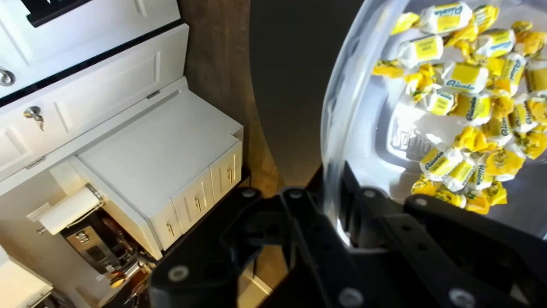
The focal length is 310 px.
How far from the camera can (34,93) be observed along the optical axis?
1.36m

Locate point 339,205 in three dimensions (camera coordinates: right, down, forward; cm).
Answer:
(2.9, 2.3, 14.3)

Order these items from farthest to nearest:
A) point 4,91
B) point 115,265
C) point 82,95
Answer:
point 115,265, point 82,95, point 4,91

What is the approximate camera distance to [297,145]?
2.109 feet

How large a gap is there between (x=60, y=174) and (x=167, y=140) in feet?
2.03

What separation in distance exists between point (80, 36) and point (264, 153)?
1205 millimetres

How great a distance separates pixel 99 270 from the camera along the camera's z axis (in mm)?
2490

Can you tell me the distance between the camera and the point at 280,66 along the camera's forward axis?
54.7 cm

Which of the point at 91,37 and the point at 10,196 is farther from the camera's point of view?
the point at 10,196

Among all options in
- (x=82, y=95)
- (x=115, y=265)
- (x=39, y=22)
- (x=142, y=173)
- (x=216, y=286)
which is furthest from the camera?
(x=115, y=265)

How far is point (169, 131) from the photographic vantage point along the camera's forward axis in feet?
6.64

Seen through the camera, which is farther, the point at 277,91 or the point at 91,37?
the point at 91,37

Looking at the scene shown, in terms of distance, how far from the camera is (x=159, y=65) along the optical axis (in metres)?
1.88

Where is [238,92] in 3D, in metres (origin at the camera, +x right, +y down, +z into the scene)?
(-0.228, -0.387, 1.922)

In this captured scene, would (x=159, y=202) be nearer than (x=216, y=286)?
No

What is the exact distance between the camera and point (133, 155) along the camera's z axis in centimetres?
188.9

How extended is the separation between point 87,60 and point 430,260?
1748 millimetres

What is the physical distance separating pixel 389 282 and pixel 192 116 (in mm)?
2139

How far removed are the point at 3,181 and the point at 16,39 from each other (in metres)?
0.78

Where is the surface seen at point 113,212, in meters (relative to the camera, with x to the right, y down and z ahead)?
(-1.011, 0.356, 1.953)

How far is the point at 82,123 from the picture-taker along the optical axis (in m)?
1.70

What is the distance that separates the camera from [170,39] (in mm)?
1791

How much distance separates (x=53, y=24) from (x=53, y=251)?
5.283 ft
